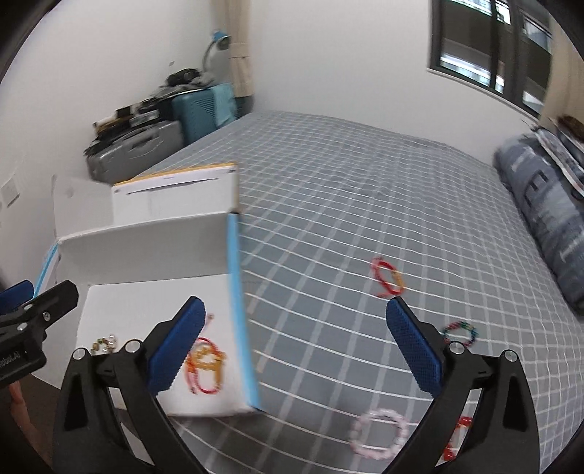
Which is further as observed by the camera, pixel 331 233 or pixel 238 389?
pixel 331 233

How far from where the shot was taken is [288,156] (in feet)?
2.575

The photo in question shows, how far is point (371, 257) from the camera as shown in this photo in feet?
1.331

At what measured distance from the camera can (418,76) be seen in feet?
2.485

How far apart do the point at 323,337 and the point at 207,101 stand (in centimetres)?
115.0

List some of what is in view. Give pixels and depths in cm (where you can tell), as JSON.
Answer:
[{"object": "grey checked bed cover", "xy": [365, 189], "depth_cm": 62.4}, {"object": "multicoloured bead bracelet", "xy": [460, 333]}, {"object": "red cord bracelet", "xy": [387, 282]}, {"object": "pink bead bracelet", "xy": [379, 432]}]

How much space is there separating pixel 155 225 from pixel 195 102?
92.1 centimetres

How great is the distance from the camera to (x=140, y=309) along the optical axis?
283mm

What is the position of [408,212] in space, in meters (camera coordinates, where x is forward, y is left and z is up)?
(0.550, -0.296, 0.068)

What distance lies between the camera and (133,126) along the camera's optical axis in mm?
711

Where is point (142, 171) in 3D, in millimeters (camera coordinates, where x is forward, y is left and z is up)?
(749, 652, 275)

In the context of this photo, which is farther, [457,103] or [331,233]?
[457,103]

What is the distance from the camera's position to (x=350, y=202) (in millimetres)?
563

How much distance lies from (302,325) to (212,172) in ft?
1.278

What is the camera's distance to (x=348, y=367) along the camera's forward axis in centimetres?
24.6

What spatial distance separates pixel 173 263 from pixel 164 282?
5.1 centimetres

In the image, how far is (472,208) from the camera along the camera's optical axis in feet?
1.945

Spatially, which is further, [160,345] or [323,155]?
[323,155]
